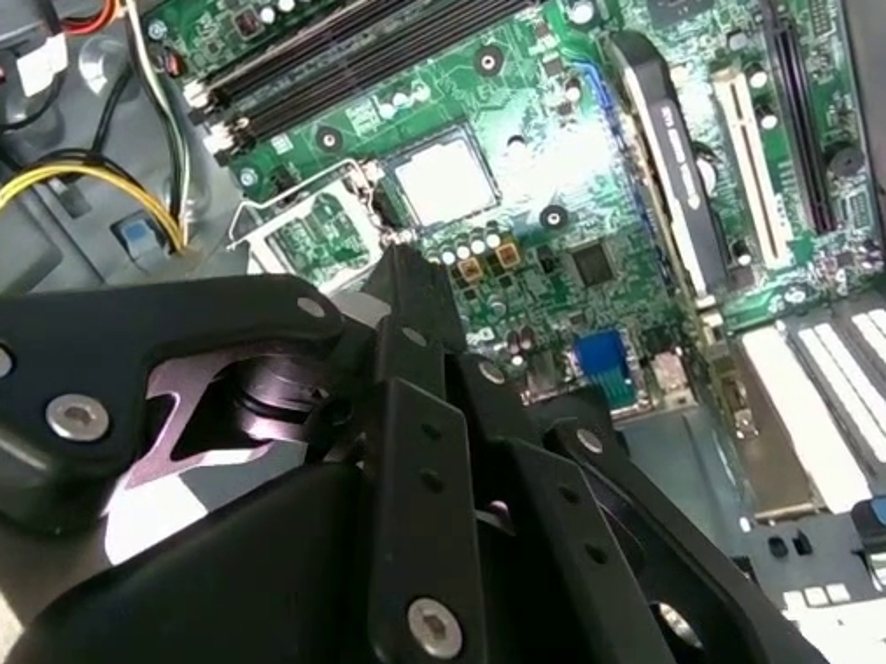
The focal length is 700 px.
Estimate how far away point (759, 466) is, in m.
0.262
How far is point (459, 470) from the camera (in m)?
0.087
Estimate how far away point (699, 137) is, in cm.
27.6
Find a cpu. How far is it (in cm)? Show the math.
Location: (442, 181)
Edge pixels: (403, 196), (482, 162)
Span in pixels = √((482 − 403)² + (196 − 162)²) = 86 px
Actual span ≈ 3.7 cm
Distance = focal length × actual span ÷ span in pixels = 700 × 3.7 ÷ 86 = 30.1 cm
